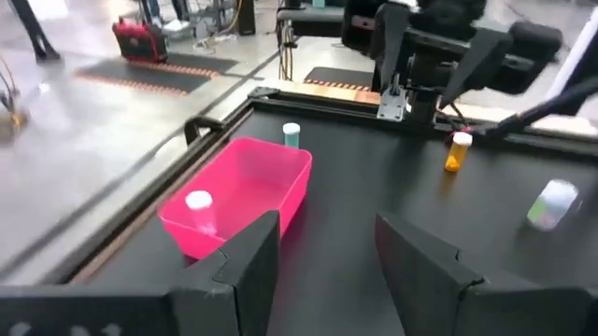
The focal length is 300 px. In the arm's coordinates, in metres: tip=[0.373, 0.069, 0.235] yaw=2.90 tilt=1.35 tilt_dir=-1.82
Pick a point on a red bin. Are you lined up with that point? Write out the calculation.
Red bin: at (237, 195)
Where the gripper would land if it went straight down: below the picture
Gap right in the picture ≈ -0.101 m
Gap up in the picture ≈ 0.282 m
Picture right, in the arm's axes = (cos(yaw), sin(yaw)) = (cos(2.90), sin(2.90)) = (-0.971, 0.239)
Picture up, in the arm's axes = (-sin(yaw), cos(yaw)) = (-0.239, -0.971)
Move = gap right · picture right + gap up · picture up = -0.101 · (-0.971, 0.239) + 0.282 · (-0.239, -0.971) = (0.031, -0.298) m
Goal = tip + move = (0.373, 0.069) + (0.031, -0.298) = (0.404, -0.229) m
Length of the move = √(0.031² + (-0.298)²) = 0.300 m
Lined up (within 0.02 m)? 0.300 ≥ 0.02, so no
